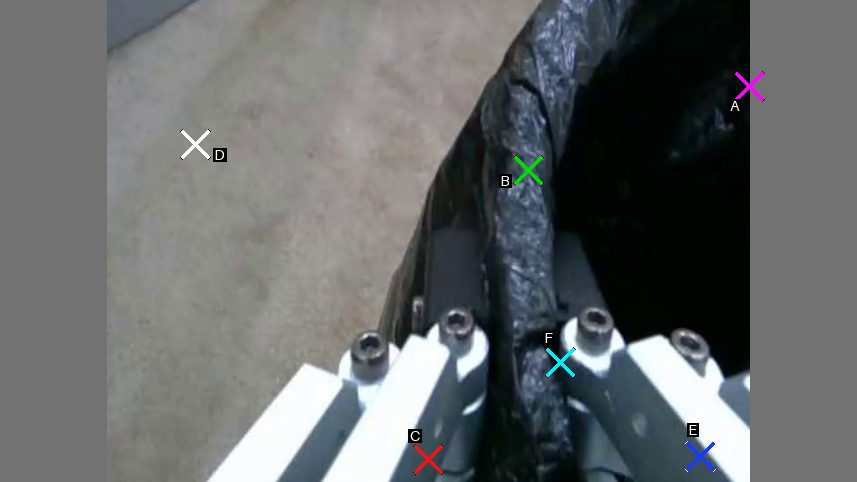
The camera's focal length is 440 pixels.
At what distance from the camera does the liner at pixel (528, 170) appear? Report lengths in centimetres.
10.5 cm
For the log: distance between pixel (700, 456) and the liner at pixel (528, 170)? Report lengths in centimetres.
6.0 cm
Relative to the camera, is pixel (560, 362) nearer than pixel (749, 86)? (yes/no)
yes
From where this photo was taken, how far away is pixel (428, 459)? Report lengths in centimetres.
7.7 cm
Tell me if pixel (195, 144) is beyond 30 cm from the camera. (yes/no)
yes
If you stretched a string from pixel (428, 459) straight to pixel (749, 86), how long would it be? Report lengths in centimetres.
18.4 cm
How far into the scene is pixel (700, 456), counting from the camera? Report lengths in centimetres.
6.0 cm
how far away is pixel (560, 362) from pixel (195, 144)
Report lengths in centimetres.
63.6 cm
